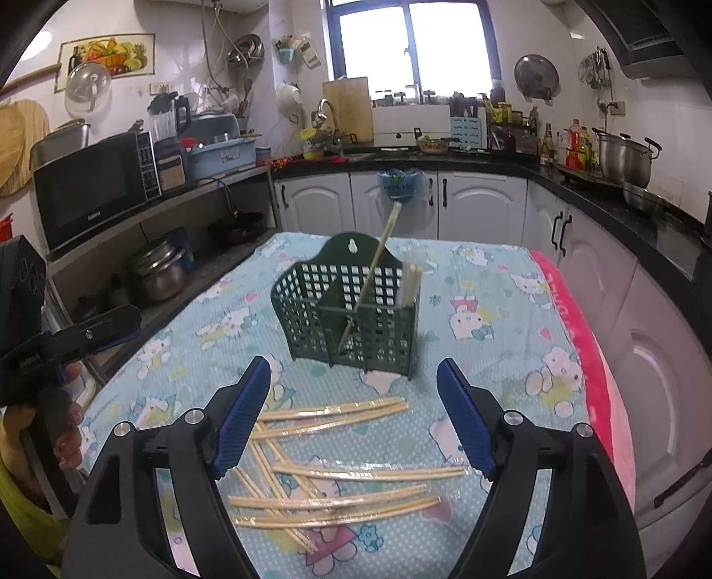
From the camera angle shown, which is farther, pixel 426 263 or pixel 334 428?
pixel 426 263

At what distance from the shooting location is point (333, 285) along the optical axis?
0.35 metres

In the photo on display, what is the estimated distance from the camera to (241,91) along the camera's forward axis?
1.25 metres

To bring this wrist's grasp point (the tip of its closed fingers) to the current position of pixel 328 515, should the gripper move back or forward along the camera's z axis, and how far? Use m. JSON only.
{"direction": "forward", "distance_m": 0.055}

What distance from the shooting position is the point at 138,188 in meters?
0.62

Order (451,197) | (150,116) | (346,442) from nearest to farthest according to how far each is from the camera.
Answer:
(346,442) → (150,116) → (451,197)

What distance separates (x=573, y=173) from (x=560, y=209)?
0.13m

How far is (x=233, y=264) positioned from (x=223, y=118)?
0.79 meters

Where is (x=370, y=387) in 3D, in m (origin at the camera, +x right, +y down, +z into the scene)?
(0.021, 0.117, 0.323)

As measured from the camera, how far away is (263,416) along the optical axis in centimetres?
28.7

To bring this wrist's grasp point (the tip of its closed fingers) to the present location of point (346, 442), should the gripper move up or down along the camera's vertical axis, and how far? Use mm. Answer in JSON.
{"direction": "down", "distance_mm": 122}

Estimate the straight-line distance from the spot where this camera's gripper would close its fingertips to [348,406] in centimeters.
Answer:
19.3

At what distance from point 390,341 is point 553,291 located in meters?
0.38

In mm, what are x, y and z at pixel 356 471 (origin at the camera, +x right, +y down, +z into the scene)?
(3, 176, 227)

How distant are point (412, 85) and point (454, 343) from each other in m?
1.72

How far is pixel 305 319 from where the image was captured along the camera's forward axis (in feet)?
1.09

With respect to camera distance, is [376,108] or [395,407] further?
[376,108]

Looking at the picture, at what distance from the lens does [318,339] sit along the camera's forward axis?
34.5 centimetres

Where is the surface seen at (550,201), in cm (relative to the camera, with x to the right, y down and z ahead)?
(67.0, -30.8, 71.7)

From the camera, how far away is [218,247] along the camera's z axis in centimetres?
127.2

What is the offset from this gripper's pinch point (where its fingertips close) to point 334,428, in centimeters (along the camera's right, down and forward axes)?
(-2.2, 11.4, 14.6)

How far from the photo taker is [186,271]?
3.146 ft

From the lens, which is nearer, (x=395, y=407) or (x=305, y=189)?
(x=395, y=407)

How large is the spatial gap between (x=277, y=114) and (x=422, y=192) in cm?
102.7

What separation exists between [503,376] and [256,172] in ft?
4.26

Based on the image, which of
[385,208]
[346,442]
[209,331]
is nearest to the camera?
[346,442]

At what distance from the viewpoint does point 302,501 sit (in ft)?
0.64
